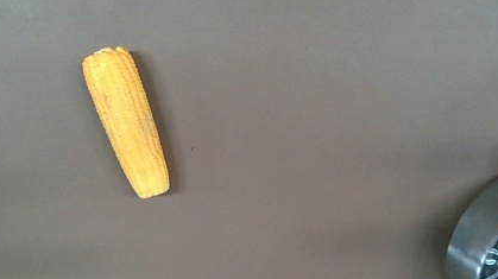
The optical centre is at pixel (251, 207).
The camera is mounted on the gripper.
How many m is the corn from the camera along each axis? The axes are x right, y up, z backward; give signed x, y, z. [-0.133, 0.124, -0.439]
